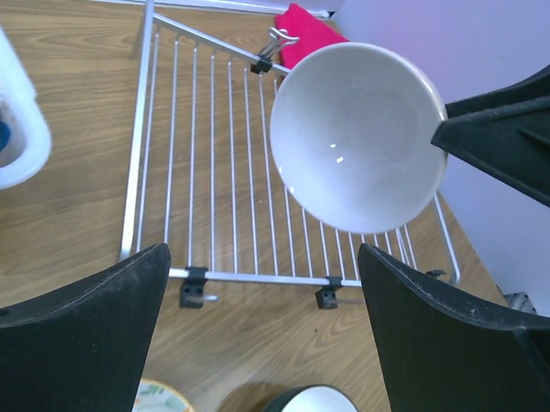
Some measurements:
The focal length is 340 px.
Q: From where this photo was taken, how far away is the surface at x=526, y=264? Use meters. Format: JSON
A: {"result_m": 0.652}
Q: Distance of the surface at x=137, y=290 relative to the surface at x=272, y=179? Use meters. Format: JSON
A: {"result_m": 0.359}
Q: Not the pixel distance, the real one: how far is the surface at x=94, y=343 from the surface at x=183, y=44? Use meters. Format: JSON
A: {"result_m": 0.484}
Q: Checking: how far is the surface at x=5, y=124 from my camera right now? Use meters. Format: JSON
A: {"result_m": 0.231}
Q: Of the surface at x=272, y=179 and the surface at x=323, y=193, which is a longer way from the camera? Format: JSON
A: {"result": "surface at x=272, y=179"}
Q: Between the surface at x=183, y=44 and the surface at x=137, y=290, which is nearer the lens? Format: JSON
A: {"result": "surface at x=137, y=290"}
